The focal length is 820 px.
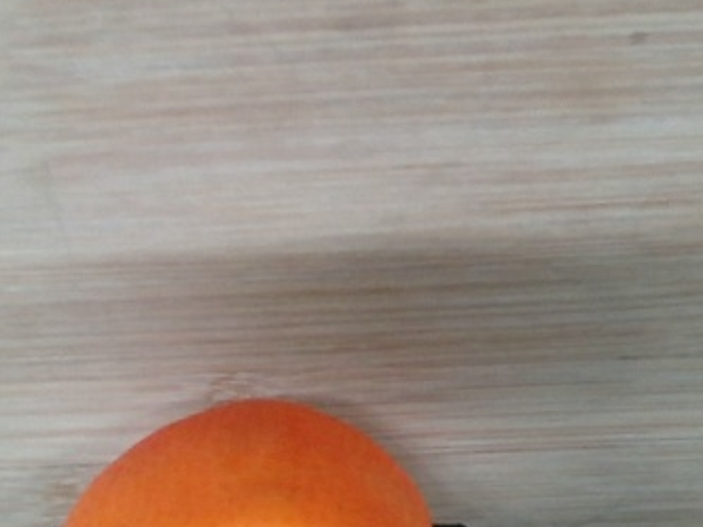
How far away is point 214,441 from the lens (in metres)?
0.129

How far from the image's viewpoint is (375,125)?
0.489 feet

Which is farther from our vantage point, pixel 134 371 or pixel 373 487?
pixel 134 371

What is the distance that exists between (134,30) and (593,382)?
108 millimetres

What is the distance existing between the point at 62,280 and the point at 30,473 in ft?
0.136

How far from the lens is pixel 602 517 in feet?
0.544

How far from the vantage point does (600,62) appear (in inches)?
5.81

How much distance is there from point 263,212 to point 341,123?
2.2 cm

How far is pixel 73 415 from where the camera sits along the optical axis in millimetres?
160

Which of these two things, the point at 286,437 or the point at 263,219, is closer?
the point at 286,437

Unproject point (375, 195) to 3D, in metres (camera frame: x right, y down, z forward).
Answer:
(0.004, -0.012, 0.152)

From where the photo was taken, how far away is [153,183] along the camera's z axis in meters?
0.150

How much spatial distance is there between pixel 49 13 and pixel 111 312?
0.055m

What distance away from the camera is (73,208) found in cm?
15.1

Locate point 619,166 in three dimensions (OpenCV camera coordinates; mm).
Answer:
(48, -18, 151)

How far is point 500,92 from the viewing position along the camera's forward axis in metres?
0.148

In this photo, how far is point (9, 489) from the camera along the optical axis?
16.3 cm

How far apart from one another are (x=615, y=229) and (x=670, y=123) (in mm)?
21

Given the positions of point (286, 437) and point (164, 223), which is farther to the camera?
point (164, 223)

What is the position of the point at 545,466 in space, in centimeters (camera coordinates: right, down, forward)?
(3.8, 4.0, 16.3)

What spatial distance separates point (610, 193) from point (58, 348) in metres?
0.108
